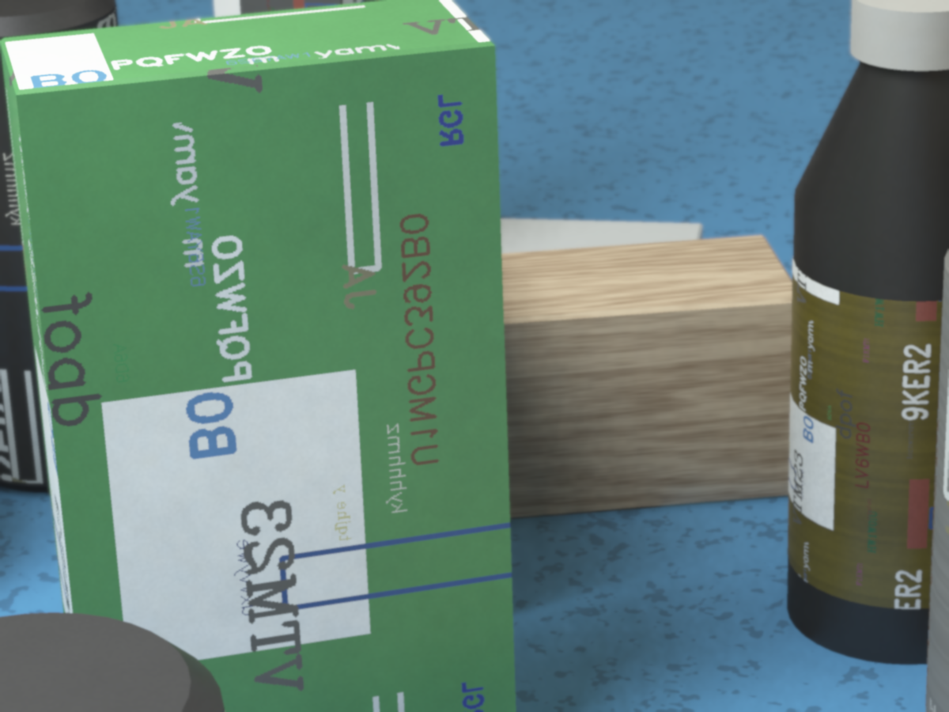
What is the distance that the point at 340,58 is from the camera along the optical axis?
1.561ft

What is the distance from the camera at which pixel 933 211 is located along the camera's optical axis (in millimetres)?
546

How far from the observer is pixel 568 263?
26.61 inches

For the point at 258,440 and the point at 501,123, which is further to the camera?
the point at 501,123

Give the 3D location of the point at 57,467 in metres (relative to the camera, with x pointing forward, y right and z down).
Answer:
(0.492, -0.082, 0.022)

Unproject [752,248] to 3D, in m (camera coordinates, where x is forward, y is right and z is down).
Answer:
(0.681, 0.075, -0.029)

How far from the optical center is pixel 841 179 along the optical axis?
0.56m

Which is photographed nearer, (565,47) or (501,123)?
(501,123)

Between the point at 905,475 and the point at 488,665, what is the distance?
108 mm

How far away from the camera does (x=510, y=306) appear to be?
649 mm

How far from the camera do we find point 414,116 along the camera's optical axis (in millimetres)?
484

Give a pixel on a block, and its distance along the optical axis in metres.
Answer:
[646,376], 0.651 metres

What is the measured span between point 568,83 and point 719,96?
0.211ft

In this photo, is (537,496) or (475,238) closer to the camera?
(475,238)

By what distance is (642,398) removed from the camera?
0.65 m

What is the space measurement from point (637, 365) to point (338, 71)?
19.5 centimetres

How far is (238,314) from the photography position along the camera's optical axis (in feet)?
1.61

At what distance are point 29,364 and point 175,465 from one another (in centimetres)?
18.1
